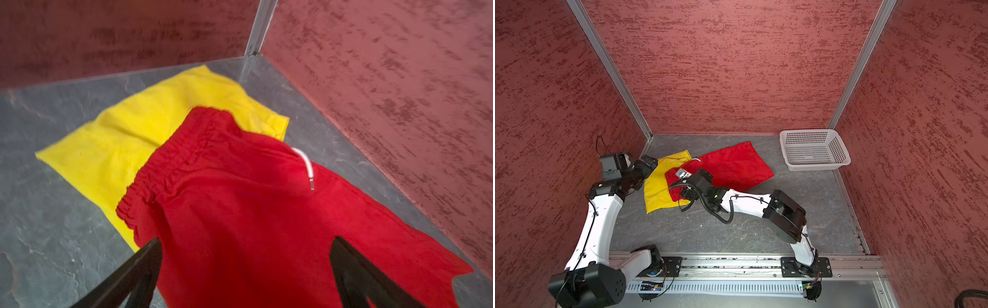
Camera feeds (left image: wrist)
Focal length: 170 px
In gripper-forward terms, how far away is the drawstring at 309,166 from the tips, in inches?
Close to 6.1 in.
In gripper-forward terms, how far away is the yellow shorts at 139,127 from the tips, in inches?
Close to 7.7 in.
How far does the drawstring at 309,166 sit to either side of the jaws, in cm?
Probably 10.1 cm right.
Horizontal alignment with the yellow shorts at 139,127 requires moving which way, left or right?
Going by the photo, left.
